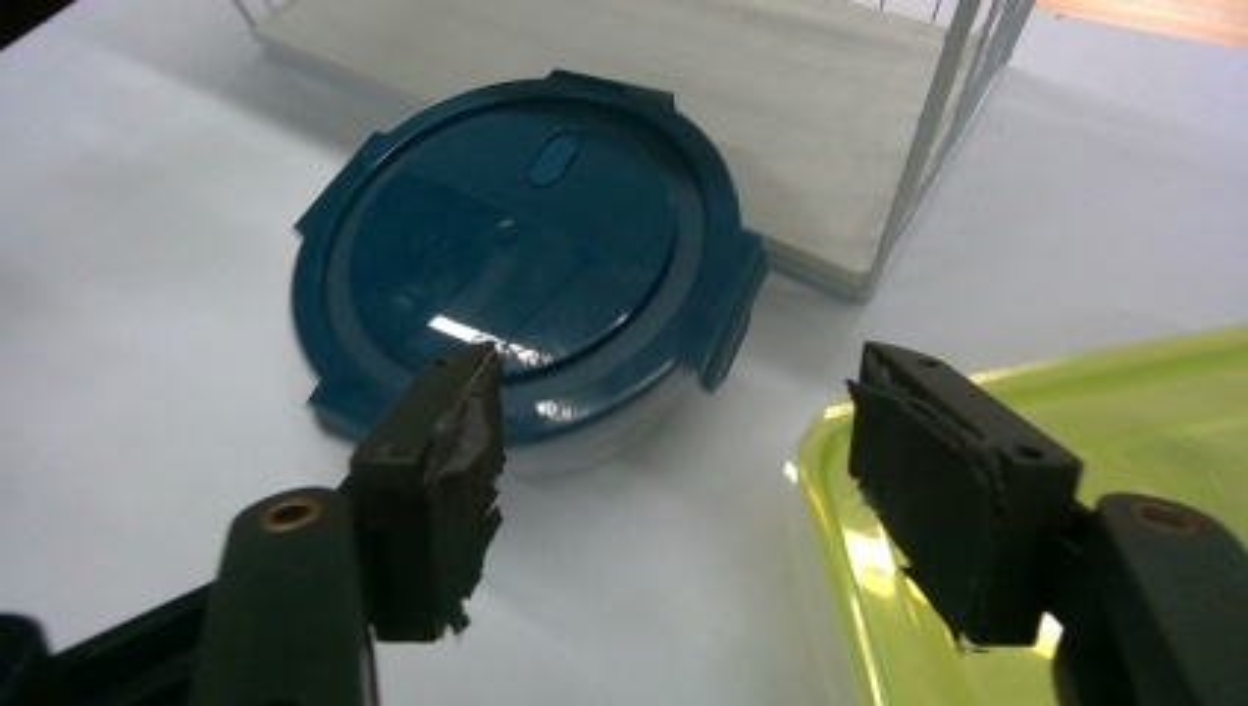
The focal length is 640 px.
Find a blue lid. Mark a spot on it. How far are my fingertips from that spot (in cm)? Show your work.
Where the fingertips would meet: pixel (673, 401), depth ≈ 11.2 cm
Blue lid: pixel (531, 251), depth ≈ 19.6 cm
Ahead = object depth − fingertip depth = 19.6 − 11.2 = 8.4 cm
Right of the fingertips ≈ -3.7 cm
Down from the fingertips ≈ -4.0 cm
Distance = √(ahead² + right² + down²) = √(8.4² + (-3.7)² + (-4.0)²) = 10.0 cm
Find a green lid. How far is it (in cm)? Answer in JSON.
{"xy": [1175, 398], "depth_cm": 21.0}
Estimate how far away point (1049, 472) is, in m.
0.068
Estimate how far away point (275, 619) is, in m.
0.054
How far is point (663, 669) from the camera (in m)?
0.200
